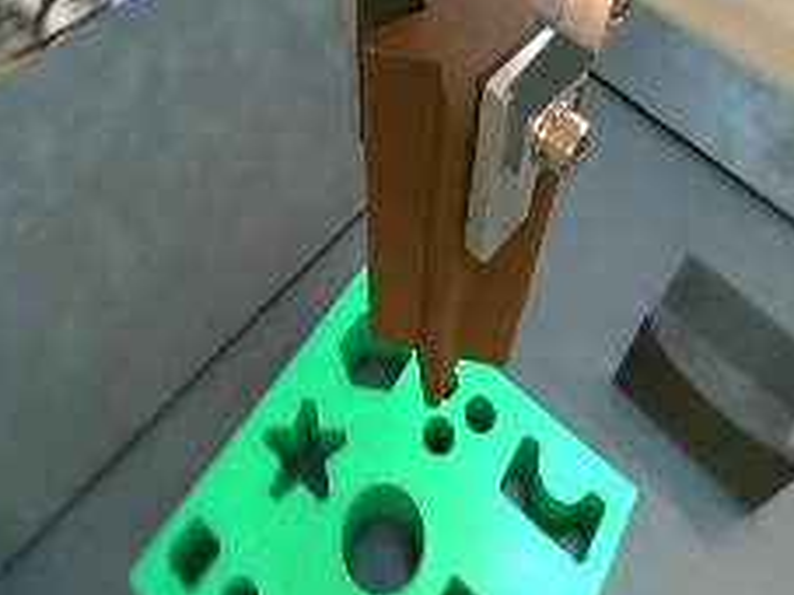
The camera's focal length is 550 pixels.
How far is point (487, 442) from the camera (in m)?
0.365
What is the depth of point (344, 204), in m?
0.509
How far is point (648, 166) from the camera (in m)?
0.550
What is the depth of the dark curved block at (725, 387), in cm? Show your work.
Actual size: about 11.3 cm
Opposite edges: (679, 443), (778, 324)
Size in pixels = sqrt((778 - 679)^2 + (443 - 324)^2) = 155 px
Depth = focal length * actual size / size in pixels = 550 * 11.3 / 155 = 40.1 cm
